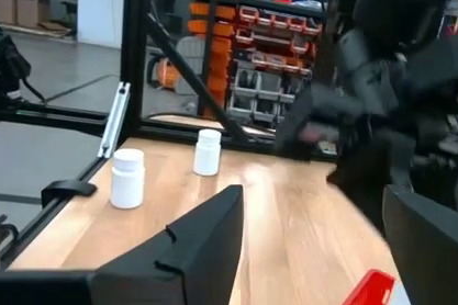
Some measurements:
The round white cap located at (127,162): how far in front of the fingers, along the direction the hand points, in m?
0.310 m

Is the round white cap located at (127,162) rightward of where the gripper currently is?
no

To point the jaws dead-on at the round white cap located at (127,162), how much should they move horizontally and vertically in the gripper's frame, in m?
0.199 m left / 0.129 m down

